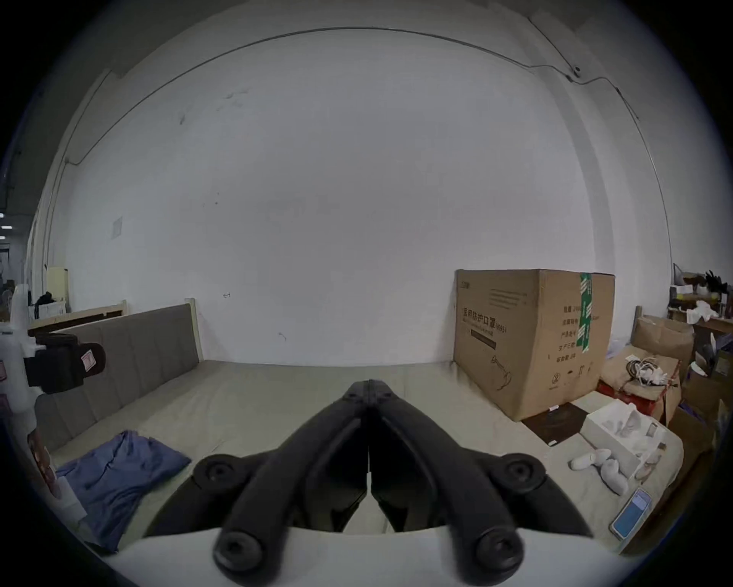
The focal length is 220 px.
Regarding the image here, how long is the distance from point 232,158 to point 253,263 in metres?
0.696

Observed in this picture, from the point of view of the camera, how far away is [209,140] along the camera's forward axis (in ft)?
3.165

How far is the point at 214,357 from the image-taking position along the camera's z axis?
3.598 feet

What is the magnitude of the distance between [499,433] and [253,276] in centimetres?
127.9

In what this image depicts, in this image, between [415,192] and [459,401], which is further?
[415,192]

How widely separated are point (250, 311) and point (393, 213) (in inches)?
36.56

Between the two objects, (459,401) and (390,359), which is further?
(390,359)

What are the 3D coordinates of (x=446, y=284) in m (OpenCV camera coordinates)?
(0.424, -0.052, 1.103)

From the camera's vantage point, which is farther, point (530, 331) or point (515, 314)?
point (515, 314)

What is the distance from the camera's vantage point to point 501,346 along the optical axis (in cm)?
67.5

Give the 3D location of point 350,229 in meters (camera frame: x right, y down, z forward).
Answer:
(-0.079, -0.326, 1.061)

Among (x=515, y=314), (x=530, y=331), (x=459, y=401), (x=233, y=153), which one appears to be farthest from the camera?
(x=233, y=153)

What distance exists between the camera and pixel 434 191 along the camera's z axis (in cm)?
104.8

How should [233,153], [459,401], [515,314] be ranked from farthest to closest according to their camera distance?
[233,153], [459,401], [515,314]

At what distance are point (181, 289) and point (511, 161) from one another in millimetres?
2265

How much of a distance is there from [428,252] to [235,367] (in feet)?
4.010

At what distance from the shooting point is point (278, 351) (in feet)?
3.622

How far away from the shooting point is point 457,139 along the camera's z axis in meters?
1.005

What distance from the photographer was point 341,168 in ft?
3.365

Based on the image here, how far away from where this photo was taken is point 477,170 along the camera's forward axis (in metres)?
1.029

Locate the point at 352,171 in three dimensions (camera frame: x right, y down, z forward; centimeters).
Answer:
(-7.5, -64.4, 102.9)

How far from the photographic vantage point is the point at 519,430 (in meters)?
0.475

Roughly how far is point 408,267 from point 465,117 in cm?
107.1
